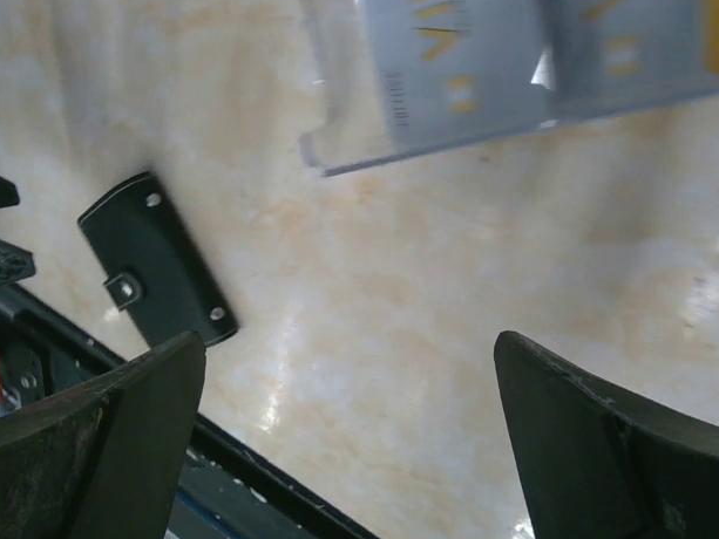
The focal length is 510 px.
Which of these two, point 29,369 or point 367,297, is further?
point 29,369

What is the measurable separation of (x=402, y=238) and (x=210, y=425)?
0.729 feet

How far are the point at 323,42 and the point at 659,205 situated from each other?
14.5cm

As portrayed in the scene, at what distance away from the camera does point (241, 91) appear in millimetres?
240

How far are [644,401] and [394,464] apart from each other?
8.26 inches

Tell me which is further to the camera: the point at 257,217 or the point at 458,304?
the point at 257,217

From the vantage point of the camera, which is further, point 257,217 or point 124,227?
point 124,227

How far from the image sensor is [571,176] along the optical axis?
0.604 ft

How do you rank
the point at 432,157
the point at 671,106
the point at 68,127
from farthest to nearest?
the point at 68,127
the point at 432,157
the point at 671,106

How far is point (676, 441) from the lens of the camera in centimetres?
7.3

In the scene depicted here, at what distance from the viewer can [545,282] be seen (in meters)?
0.203

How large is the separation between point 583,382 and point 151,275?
0.260 metres

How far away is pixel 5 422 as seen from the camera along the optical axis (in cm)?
8.2

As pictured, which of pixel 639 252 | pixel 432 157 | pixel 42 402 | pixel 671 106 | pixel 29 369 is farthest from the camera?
pixel 29 369

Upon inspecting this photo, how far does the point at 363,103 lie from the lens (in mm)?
213

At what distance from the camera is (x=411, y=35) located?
16.4 cm

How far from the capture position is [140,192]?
28.1cm

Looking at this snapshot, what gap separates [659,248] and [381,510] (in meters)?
0.217

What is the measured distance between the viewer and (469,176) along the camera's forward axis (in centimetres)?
20.2

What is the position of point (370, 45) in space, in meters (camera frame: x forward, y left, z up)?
(0.171, -0.004, 0.076)

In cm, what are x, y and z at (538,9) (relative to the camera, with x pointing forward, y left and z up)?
(14.5, -5.2, 7.5)

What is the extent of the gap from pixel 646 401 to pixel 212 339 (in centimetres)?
24.4

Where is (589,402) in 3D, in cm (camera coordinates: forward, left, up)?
(9.2, -4.2, -2.4)
